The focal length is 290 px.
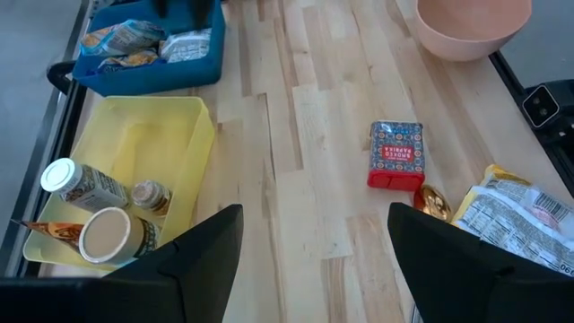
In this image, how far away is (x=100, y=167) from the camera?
474 millimetres

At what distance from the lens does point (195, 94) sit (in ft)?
1.713

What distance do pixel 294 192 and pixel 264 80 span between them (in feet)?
0.719

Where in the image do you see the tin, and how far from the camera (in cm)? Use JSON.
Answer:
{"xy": [394, 154], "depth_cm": 36.5}

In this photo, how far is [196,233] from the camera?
79 millimetres

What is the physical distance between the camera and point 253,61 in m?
0.536

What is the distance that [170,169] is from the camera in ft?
1.511

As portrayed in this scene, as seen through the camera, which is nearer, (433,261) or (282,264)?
(433,261)

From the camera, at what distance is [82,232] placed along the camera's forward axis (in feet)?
1.000

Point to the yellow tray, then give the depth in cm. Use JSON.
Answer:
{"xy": [134, 147], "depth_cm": 49.2}

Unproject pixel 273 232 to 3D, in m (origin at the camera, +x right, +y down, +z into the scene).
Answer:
(-0.021, 0.092, 0.390)

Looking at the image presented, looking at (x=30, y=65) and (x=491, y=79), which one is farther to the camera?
(x=30, y=65)

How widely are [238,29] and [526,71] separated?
50.4 centimetres

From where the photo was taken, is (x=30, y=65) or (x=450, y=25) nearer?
(x=450, y=25)

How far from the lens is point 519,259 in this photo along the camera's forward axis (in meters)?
0.064

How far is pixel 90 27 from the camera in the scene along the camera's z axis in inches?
21.96

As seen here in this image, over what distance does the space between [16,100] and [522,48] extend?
2.660 m

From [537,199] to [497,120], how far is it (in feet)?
0.461

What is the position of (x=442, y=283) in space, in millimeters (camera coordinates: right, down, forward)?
(40, 31, 75)
